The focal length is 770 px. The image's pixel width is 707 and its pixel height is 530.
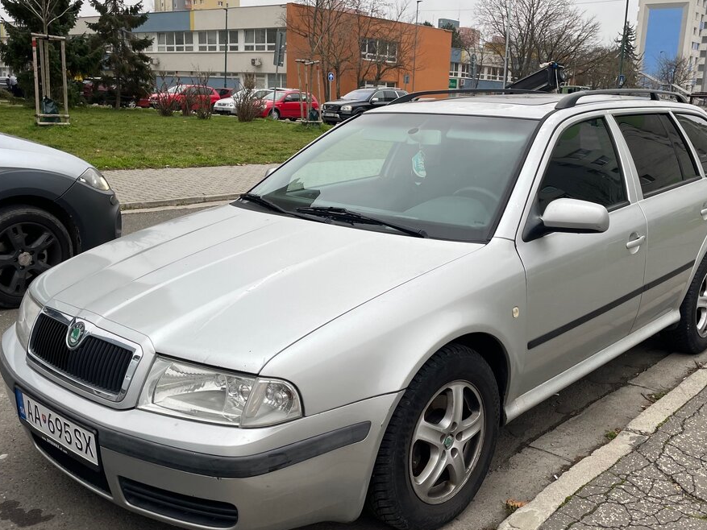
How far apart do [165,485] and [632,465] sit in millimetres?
2127

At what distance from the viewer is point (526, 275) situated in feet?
10.3

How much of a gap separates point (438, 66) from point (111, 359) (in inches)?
2922

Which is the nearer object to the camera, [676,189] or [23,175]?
[676,189]

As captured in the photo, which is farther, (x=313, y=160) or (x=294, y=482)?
(x=313, y=160)

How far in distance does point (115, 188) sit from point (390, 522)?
9285 millimetres

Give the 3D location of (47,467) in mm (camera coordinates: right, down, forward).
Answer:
(-1335, 885, 3385)

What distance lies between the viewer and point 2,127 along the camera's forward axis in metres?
18.8

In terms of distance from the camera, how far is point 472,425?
2.99 meters

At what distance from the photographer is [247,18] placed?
2585 inches

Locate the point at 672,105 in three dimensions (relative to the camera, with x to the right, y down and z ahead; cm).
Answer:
(204, -102, 483)

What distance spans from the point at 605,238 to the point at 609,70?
5849 centimetres

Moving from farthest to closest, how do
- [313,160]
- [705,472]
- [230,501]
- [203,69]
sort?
[203,69], [313,160], [705,472], [230,501]

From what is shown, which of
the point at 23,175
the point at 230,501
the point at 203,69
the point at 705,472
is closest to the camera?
the point at 230,501

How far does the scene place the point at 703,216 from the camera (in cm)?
456

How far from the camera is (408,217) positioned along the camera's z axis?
3.37m

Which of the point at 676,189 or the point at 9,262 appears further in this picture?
the point at 9,262

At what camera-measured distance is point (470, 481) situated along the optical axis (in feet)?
9.96

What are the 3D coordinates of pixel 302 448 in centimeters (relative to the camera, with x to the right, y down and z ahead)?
(-16, 57, 239)

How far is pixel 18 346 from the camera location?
3089 mm

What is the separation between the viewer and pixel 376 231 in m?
3.28

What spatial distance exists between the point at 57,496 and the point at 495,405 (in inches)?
71.4

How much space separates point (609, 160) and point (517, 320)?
1301 millimetres
